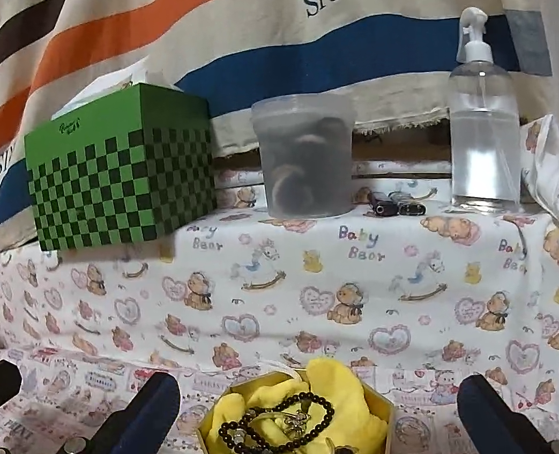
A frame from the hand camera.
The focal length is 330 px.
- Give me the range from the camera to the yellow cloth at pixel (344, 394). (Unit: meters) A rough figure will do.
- 0.20 m
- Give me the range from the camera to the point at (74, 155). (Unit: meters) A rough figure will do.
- 0.26 m
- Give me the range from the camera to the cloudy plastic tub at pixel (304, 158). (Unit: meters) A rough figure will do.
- 0.27 m
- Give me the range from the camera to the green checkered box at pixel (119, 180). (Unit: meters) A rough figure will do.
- 0.26 m
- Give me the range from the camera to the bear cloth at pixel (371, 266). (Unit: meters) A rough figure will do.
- 0.25 m
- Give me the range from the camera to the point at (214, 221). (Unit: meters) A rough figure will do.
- 0.31 m
